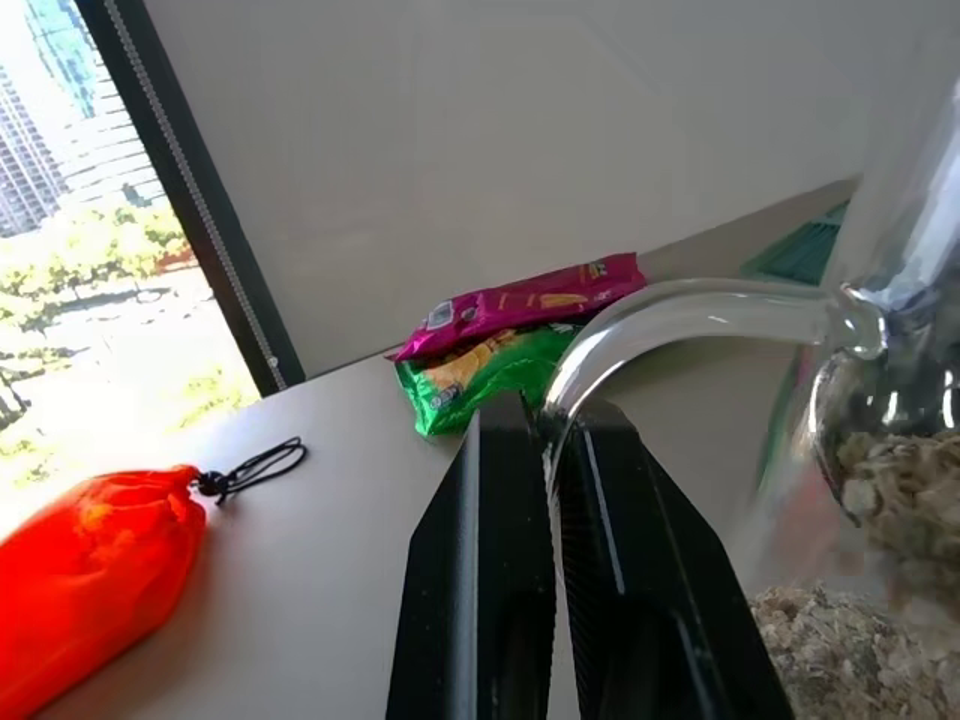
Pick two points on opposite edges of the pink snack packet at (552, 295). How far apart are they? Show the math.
Physical size ≈ 18.2 cm
Edge pixels: (412, 334), (639, 272)
Size in the image = √((639 − 412)² + (334 − 272)²) = 235 px
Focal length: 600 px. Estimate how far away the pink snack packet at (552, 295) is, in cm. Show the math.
Distance = focal length × physical size ÷ size in the image = 600 × 18.2 ÷ 235 = 46.5 cm
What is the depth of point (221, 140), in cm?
57.2
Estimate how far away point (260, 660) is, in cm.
25.1
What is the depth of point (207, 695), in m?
0.24
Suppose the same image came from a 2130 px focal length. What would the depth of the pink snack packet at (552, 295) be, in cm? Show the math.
Distance = focal length × physical size ÷ size in the image = 2130 × 18.2 ÷ 235 = 165.0 cm
